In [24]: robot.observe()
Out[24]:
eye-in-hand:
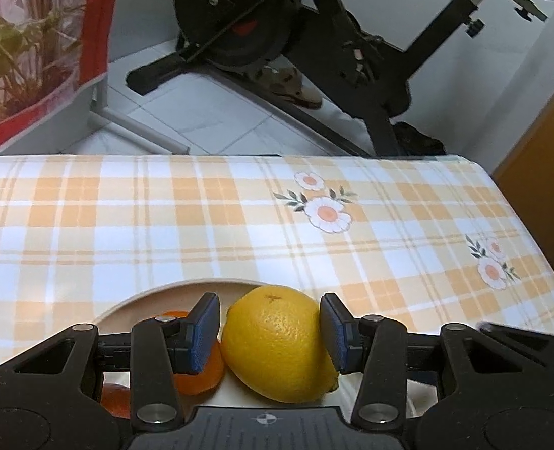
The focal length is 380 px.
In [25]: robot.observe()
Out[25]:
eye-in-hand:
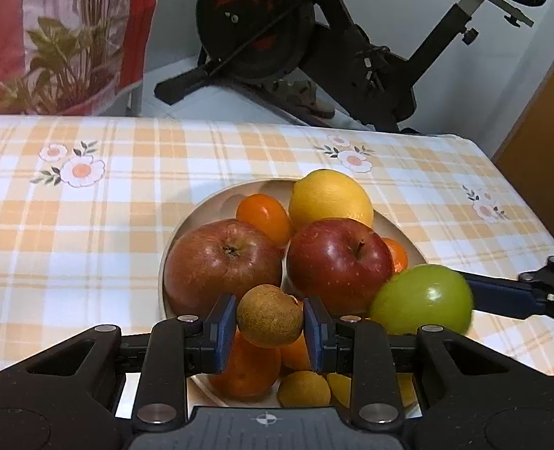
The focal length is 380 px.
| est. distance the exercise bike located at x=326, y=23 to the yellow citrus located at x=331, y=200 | 1042 millimetres |
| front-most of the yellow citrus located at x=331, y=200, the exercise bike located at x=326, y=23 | the yellow citrus |
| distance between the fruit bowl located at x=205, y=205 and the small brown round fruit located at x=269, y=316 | 133 millimetres |
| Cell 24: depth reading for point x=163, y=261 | 230 millimetres |
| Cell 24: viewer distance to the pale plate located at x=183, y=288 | 193 millimetres |
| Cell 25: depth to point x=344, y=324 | 112 millimetres |
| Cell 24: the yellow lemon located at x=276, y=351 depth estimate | 148 millimetres |
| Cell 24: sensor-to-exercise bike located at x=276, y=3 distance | 939 millimetres |
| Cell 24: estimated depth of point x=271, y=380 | 149 millimetres |
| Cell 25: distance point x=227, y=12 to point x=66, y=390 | 1345 millimetres |
